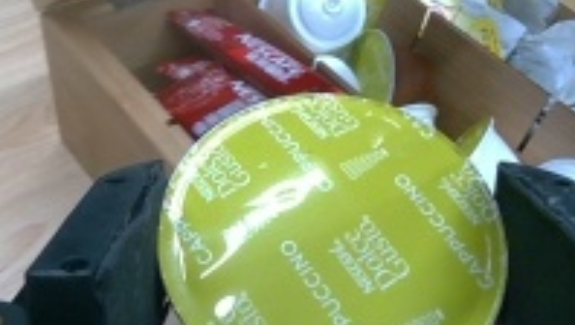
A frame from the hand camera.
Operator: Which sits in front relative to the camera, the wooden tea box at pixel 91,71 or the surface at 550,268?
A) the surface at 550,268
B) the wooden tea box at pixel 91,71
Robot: A)
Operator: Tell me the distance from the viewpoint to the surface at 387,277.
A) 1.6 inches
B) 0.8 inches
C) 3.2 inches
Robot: C)
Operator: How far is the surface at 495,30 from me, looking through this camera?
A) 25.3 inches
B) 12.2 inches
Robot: B)
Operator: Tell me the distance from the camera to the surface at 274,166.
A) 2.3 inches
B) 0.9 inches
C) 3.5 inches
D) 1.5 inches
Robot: C)
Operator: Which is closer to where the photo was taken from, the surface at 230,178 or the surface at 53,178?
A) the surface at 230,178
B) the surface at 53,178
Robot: A)
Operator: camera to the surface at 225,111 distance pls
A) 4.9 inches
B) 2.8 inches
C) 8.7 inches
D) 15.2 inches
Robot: C)
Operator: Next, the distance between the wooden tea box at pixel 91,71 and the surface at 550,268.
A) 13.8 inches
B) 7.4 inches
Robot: B)
